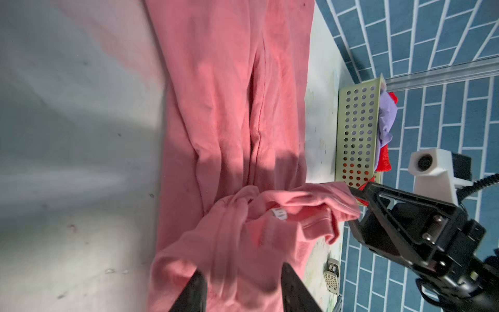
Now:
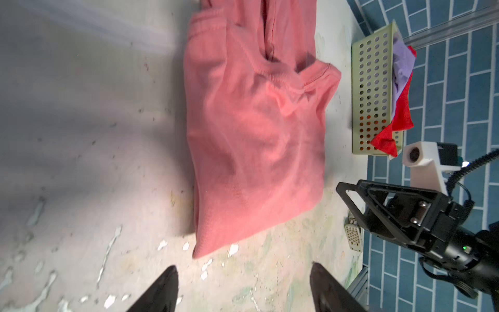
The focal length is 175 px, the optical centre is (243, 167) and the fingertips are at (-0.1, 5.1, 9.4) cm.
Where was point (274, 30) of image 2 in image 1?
[261, 116]
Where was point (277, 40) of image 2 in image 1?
[264, 126]
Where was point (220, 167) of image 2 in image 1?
out of view
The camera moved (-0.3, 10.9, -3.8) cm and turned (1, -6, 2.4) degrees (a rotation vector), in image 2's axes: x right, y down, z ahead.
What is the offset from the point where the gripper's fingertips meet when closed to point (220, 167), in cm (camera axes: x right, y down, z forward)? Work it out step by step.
Match in image 1: out of view, so can't triangulate
Depth ≈ 14.6 cm
Right of the camera = (x - centre x) * depth / focal length = (220 - 243) * 14.6 / 175 = -1.9 cm
Down from the camera = (y - centre y) * depth / focal length = (167 - 167) * 14.6 / 175 = 0.0 cm
Offset = (right, down, depth) - fingertips = (-1.9, 0.0, 14.6) - (-0.1, 5.1, 9.4) = (-1.8, -5.1, 5.2) cm
Between the fingers? no
